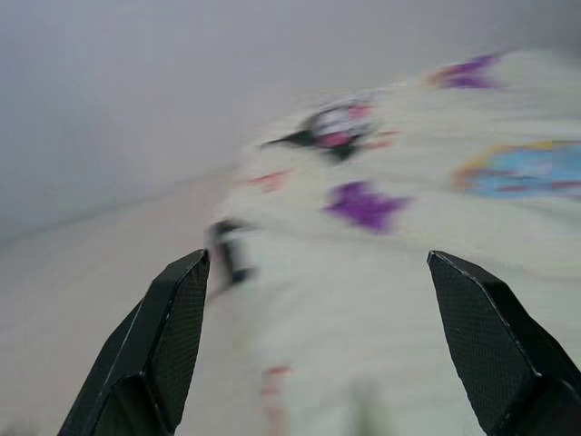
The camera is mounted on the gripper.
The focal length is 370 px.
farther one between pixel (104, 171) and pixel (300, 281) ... Pixel (104, 171).
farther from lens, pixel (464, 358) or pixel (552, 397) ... Pixel (464, 358).
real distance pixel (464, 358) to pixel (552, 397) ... 2.6cm.
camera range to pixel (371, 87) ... 82.5cm.
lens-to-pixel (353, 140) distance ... 66.0cm.
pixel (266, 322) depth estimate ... 33.0cm.
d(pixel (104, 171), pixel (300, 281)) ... 69.0cm.
